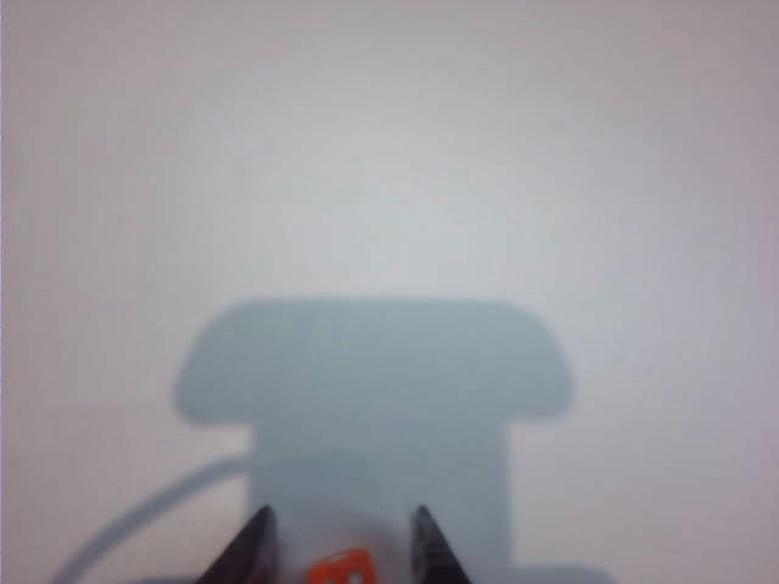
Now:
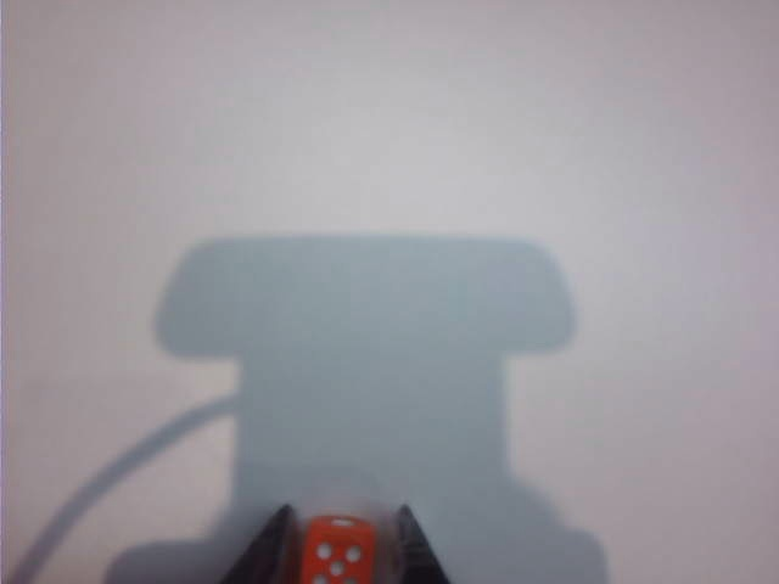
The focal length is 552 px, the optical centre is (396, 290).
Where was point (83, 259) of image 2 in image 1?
[124, 403]
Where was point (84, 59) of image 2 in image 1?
[136, 211]
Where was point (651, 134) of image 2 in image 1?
[663, 281]
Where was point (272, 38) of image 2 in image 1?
[309, 192]
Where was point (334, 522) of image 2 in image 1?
moved
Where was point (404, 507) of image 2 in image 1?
on the gripper
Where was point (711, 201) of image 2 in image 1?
[723, 346]
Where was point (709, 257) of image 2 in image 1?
[724, 402]
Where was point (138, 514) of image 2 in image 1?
out of view
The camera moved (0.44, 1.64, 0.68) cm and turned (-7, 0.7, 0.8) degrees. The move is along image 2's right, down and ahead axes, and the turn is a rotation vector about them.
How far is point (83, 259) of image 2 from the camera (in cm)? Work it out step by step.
Same point in image 1: (124, 403)
Lens distortion: small
Corrected for the turn = (124, 403) rotated by (7, -0.7, -0.8) degrees = (122, 338)
Disparity in y = 338 - 259 = 79 px
Pixels from centre = 338 - 290 = 48 px
Depth = (focal length * move down - pixels from centre * move ahead) / disparity = (552 * 1.64 - 48 * 0.68) / 79 = (905.28 - 32.64) / 79 = 872.64 / 79 = 11.0 cm
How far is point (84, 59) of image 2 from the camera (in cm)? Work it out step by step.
Same point in image 1: (136, 211)
Lens distortion: small
Corrected for the turn = (136, 211) rotated by (7, -0.7, -0.8) degrees = (119, 144)
Disparity in y = 144 - 59 = 85 px
Pixels from centre = 144 - 290 = -146 px
Depth = (focal length * move down - pixels from centre * move ahead) / disparity = (552 * 1.64 - (-146) * 0.68) / 85 = (905.28 - (-99.28)) / 85 = 1004.56 / 85 = 11.8 cm
